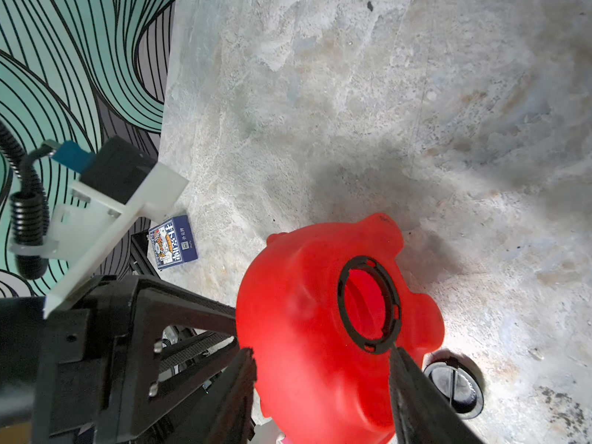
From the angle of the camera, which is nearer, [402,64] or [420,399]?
[420,399]

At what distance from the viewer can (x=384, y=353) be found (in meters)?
0.097

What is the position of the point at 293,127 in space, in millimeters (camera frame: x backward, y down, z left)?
(-217, -77, 1)

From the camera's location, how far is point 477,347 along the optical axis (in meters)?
0.147

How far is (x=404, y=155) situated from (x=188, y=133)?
0.276 metres

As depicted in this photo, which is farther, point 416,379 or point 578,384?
point 578,384

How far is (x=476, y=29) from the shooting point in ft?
0.419

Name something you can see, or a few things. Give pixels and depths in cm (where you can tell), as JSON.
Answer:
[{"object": "black round disc", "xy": [453, 388], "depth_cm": 15.7}, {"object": "blue card box", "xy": [171, 241], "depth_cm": 36.1}, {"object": "desk", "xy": [492, 154], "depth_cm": 13.0}, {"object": "black ring", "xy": [369, 303]}]

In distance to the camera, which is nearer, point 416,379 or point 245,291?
point 416,379

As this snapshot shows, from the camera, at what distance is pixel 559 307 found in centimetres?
12.0

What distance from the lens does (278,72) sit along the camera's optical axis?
22.1 cm

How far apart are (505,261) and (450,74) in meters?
0.105

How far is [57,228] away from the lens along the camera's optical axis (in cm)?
14.8

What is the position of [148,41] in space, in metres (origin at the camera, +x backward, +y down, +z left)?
(-0.364, -0.235, 0.205)

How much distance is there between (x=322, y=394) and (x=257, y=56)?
254 mm

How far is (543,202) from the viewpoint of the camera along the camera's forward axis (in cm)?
11.9

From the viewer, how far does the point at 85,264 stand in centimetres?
13.3

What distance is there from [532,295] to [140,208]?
22.4 cm
